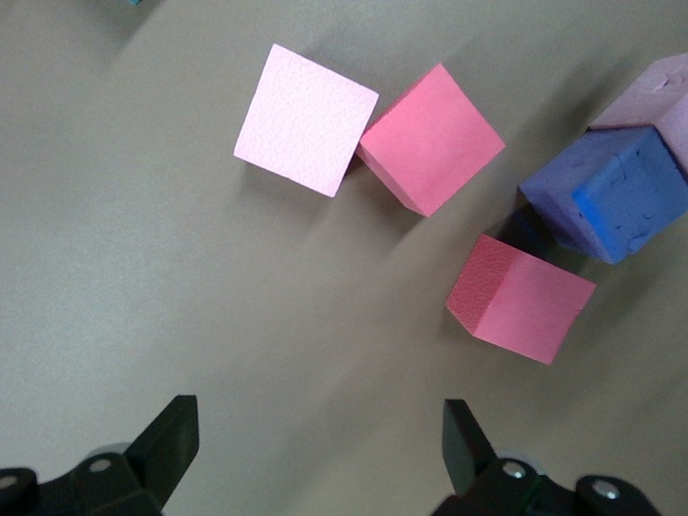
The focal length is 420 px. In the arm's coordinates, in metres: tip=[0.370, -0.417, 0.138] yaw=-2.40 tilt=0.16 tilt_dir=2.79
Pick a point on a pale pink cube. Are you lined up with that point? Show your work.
Pale pink cube: at (306, 119)
Going straight down, the gripper lands at: (318, 302)
Offset right in the image ≈ -0.003 m
Offset up in the image ≈ 0.121 m
Image right, in the arm's axes = (cos(yaw), sin(yaw)) = (cos(-2.40), sin(-2.40)) = (-0.737, -0.675)
Image up, in the arm's axes = (-sin(yaw), cos(yaw)) = (0.675, -0.737)
Move = offset right × image right + offset up × image up = -0.003 × (-0.737, -0.675) + 0.121 × (0.675, -0.737) = (0.084, -0.087) m
Goal = tip + move = (0.370, -0.417) + (0.084, -0.087) = (0.454, -0.504) m
Length of the move = √(0.084² + (-0.087)²) = 0.121 m
Lined up (within 0.02 m)? 0.121 ≥ 0.02, so no
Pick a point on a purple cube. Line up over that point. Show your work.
Purple cube: at (617, 194)
Going straight down, the gripper lands at: (318, 302)
Offset right in the image ≈ 0.178 m
Offset up in the image ≈ 0.079 m
Image right, in the arm's axes = (cos(yaw), sin(yaw)) = (cos(-2.40), sin(-2.40)) = (-0.737, -0.675)
Image up, in the arm's axes = (-sin(yaw), cos(yaw)) = (0.675, -0.737)
Move = offset right × image right + offset up × image up = 0.178 × (-0.737, -0.675) + 0.079 × (0.675, -0.737) = (-0.078, -0.178) m
Goal = tip + move = (0.370, -0.417) + (-0.078, -0.178) = (0.292, -0.595) m
Length of the move = √((-0.078)² + (-0.178)²) = 0.194 m
Lined up before moving (within 0.02 m)? 0.194 ≥ 0.02, so no
